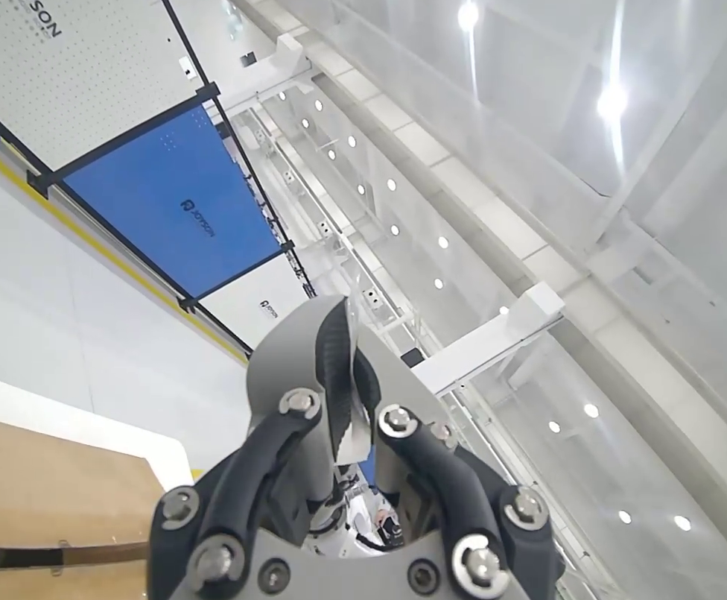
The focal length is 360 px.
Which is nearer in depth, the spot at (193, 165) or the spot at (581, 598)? spot at (193, 165)
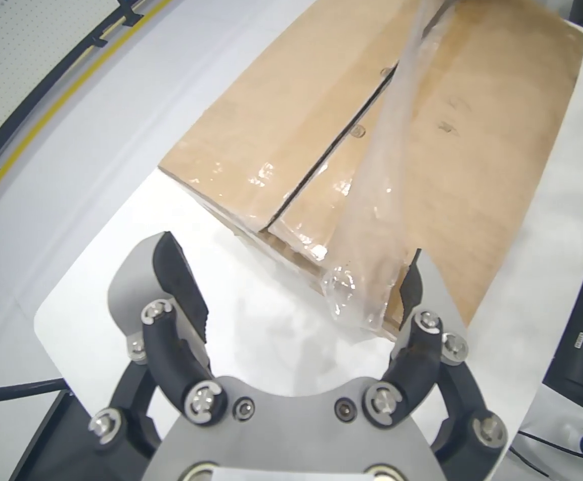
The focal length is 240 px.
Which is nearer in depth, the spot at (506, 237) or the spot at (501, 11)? spot at (506, 237)
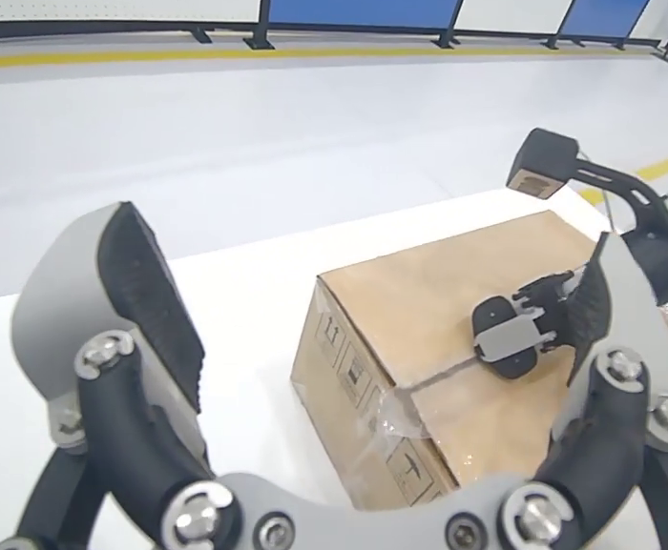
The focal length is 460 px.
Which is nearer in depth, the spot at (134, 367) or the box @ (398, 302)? spot at (134, 367)
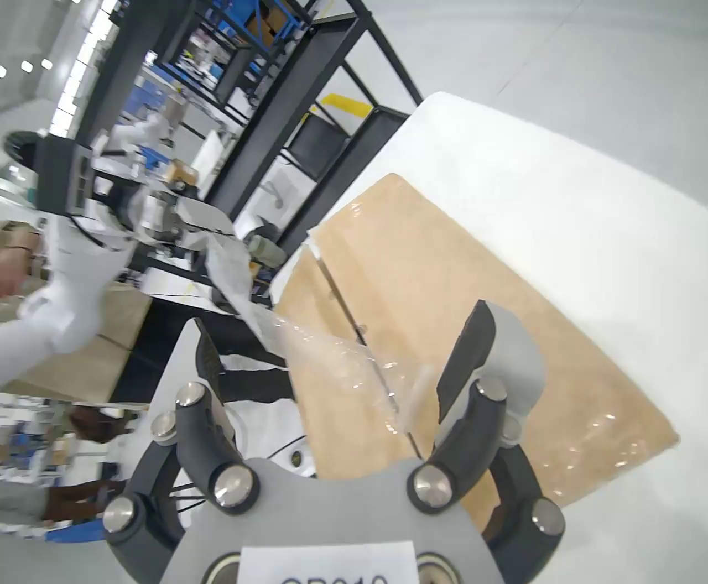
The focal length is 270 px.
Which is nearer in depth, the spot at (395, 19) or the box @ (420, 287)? box @ (420, 287)
